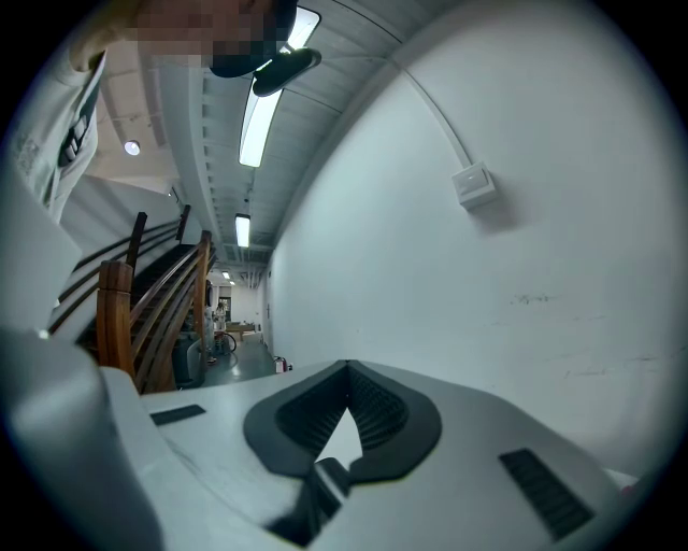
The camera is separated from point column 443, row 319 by 36 centimetres.
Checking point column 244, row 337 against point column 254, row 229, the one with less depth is point column 254, row 229.
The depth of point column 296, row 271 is 146 centimetres.
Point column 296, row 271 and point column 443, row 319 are 132 centimetres apart.
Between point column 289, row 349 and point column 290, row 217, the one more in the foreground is point column 289, row 349.
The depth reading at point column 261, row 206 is 203 centimetres.
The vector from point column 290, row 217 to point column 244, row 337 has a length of 303 centimetres.
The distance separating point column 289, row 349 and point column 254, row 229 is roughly 217 centimetres.
